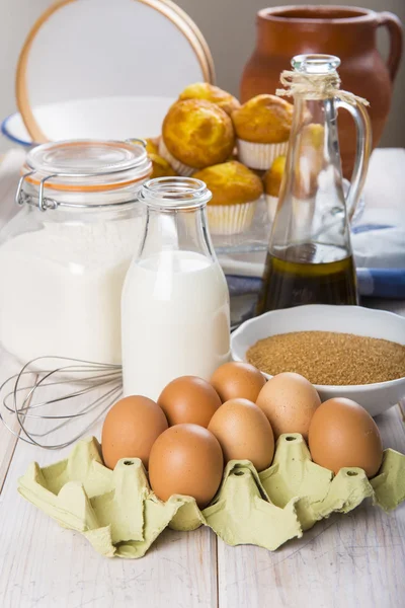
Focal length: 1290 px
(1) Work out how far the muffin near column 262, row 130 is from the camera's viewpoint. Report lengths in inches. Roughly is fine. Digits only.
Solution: 46
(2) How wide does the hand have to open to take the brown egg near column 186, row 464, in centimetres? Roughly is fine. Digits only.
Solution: 5
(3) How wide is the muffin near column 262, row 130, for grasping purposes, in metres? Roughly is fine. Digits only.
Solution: 0.07
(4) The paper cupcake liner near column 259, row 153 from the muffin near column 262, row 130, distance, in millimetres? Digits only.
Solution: 22
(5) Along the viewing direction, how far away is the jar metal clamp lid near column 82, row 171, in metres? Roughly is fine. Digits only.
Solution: 1.00
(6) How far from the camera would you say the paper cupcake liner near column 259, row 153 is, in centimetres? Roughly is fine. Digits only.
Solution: 117
